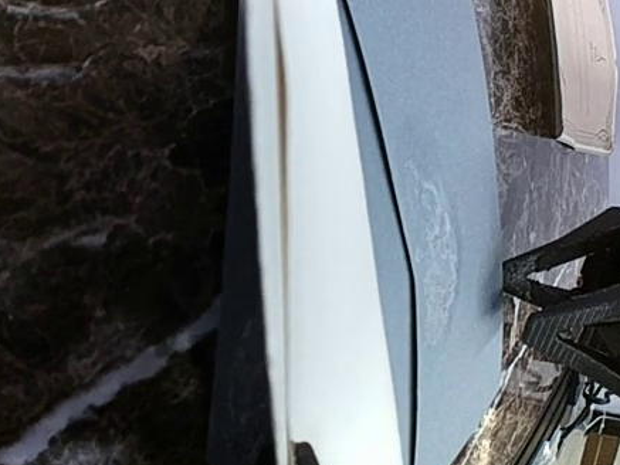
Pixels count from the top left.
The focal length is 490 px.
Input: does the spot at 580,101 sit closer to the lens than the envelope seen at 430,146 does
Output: nope
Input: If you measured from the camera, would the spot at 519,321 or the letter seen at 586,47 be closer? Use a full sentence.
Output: Between the spot at 519,321 and the letter seen at 586,47, the one closer to the camera is the spot at 519,321.
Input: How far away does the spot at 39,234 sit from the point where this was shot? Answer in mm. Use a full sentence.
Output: The spot at 39,234 is at a depth of 68 millimetres.
